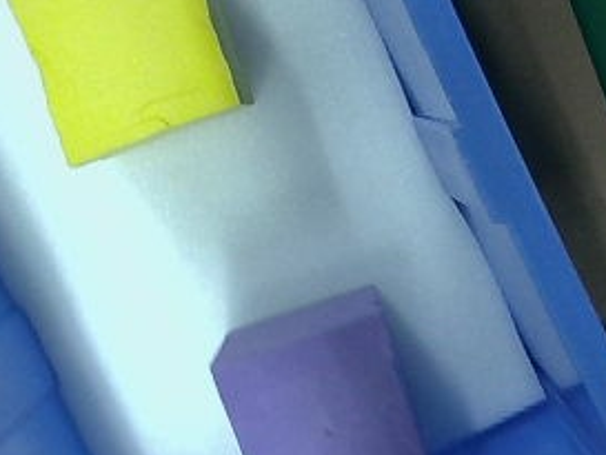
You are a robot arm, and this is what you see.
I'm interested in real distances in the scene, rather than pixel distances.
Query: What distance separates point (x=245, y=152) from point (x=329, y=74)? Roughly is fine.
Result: ~0.04 m
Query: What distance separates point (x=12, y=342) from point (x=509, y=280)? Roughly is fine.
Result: ~0.18 m
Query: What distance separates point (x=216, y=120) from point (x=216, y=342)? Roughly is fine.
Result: ~0.09 m
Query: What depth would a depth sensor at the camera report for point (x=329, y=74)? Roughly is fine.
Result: ~0.39 m
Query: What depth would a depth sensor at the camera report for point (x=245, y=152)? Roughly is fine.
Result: ~0.39 m
